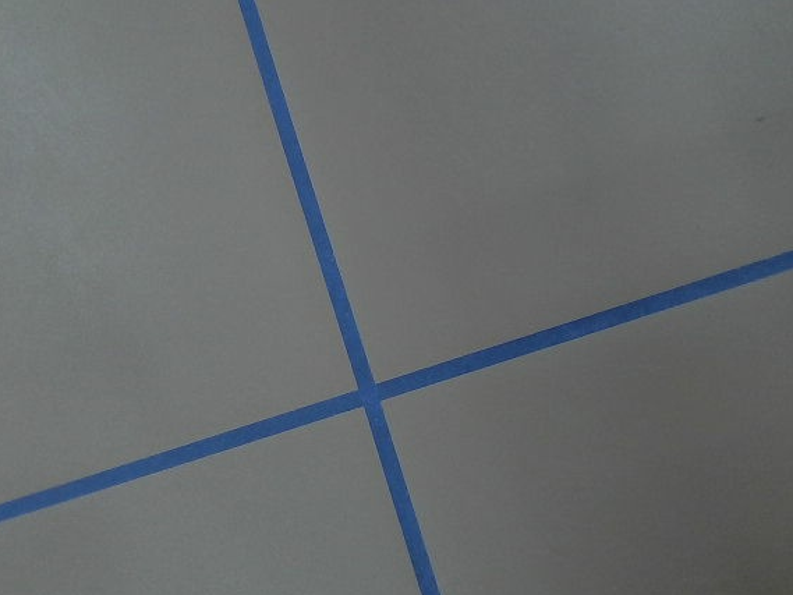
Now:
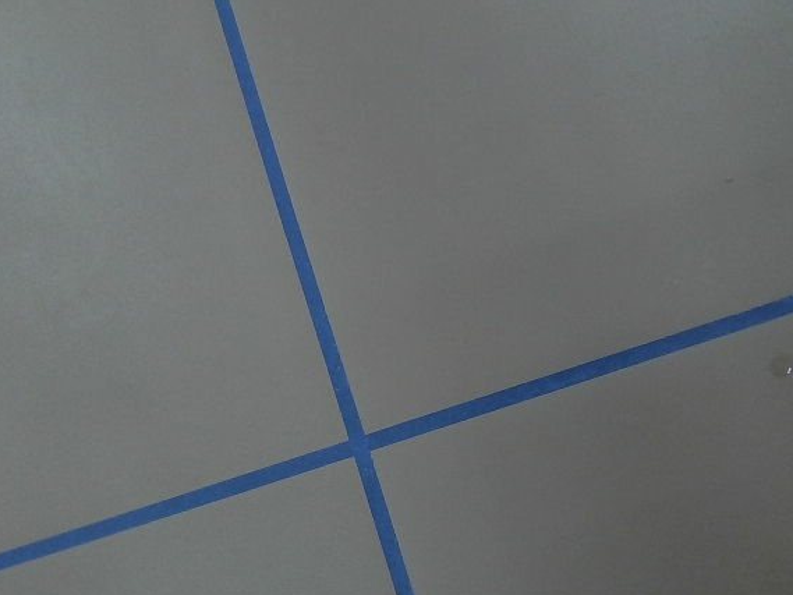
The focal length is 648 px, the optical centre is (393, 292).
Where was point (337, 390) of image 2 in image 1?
[347, 338]
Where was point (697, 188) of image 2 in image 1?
[727, 127]
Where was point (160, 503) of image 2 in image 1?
[161, 455]
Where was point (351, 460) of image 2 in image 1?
[361, 410]
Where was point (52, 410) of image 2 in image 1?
[46, 358]
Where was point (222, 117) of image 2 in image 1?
[224, 51]
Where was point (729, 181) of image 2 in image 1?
[761, 120]
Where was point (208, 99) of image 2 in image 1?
[210, 32]
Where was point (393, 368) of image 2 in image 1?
[405, 315]
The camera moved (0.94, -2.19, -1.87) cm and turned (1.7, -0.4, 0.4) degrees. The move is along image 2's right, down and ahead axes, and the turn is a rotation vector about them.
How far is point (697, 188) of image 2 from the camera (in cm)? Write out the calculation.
Same point in image 1: (727, 127)
Lens distortion: small
Without the rotation = (727, 127) rotated by (-1.7, 0.4, -0.4) degrees = (729, 144)
Parallax in y = 144 - 188 = -44 px
Pixels from centre = 144 - 292 = -148 px
Depth = (focal length · move down - pixels from centre · move ahead) / parallax = (648 · (-2.19) - (-148) · (-1.87)) / (-44) = (-1419.12 - 276.76) / (-44) = -1695.88 / (-44) = 38.5 cm
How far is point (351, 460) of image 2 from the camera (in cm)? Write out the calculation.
Same point in image 1: (361, 410)
Lens distortion: small
Without the rotation = (361, 410) rotated by (-1.7, 0.4, -0.4) degrees = (366, 430)
Parallax in y = 430 - 460 = -30 px
Pixels from centre = 430 - 292 = 138 px
Depth = (focal length · move down - pixels from centre · move ahead) / parallax = (648 · (-2.19) - 138 · (-1.87)) / (-30) = (-1419.12 - (-258.06)) / (-30) = -1161.06 / (-30) = 38.7 cm
